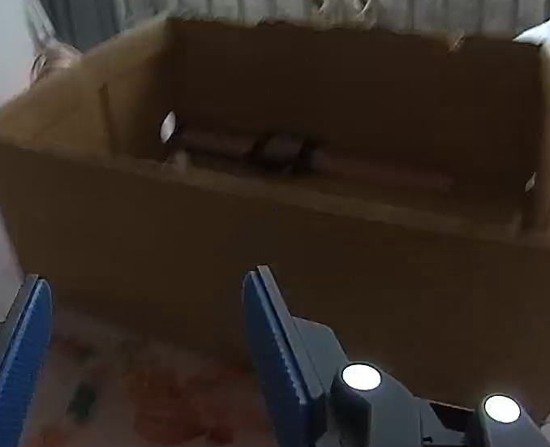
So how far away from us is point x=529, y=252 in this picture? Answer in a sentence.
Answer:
The scene depth at point x=529, y=252 is 15.5cm.
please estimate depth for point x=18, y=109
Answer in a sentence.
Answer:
The estimated depth of point x=18, y=109 from the camera is 24.0cm.
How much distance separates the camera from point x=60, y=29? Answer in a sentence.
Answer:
From the viewpoint of this photo, point x=60, y=29 is 128.5cm away.
